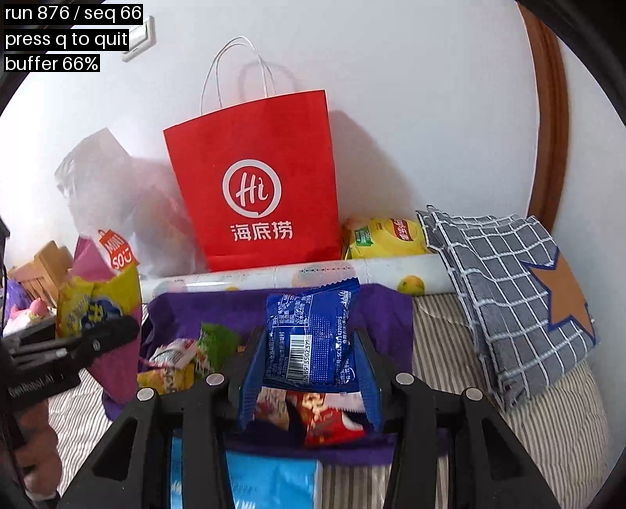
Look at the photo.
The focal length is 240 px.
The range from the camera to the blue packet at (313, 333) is 10.8 cm.
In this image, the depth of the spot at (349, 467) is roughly 16.0 cm.
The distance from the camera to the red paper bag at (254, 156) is 27.5 cm.
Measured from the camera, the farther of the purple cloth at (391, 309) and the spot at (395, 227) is the spot at (395, 227).
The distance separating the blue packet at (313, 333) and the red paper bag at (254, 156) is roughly 25.1 cm.
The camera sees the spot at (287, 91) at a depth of 30.5 cm.
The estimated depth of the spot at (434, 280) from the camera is 30.2 cm.
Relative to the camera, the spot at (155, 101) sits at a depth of 29.9 cm.
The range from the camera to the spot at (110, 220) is 29.1 cm.
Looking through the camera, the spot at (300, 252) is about 35.6 cm away.
